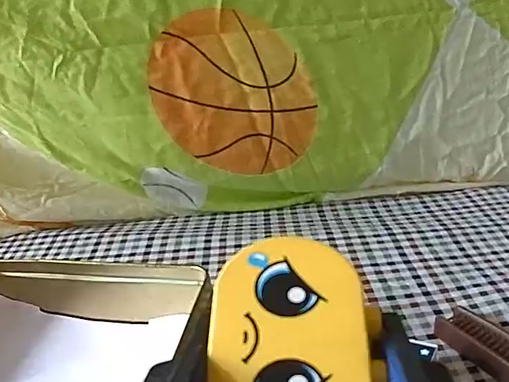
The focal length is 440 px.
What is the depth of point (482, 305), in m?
0.288
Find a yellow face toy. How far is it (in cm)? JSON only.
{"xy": [288, 369], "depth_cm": 9.5}
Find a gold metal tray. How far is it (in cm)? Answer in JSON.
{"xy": [71, 287], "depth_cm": 27.2}
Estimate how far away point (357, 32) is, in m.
0.387
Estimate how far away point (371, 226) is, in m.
0.414
